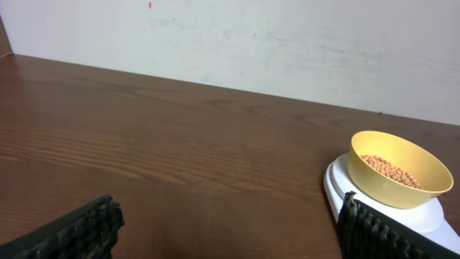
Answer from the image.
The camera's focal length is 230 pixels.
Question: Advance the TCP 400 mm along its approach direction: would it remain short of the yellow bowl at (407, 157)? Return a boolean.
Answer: false

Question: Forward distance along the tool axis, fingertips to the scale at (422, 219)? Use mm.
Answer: Estimated 137 mm.

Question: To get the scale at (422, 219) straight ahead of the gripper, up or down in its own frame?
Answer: In the end effector's frame, the vertical direction toward the scale at (422, 219) is down.

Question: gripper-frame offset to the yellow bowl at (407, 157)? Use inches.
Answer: The gripper should go 10.0 in right, 4.3 in down and 8.4 in forward.

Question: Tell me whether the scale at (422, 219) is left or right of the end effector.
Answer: Right, as far as I can tell.

